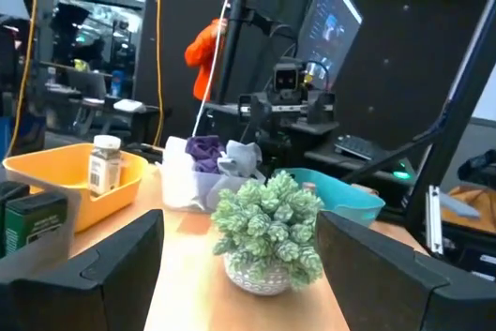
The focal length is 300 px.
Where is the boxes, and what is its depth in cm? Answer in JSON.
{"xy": [21, 225], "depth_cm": 30.3}
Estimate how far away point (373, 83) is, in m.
2.540
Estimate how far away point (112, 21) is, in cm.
341.5
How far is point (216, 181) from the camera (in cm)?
55.7
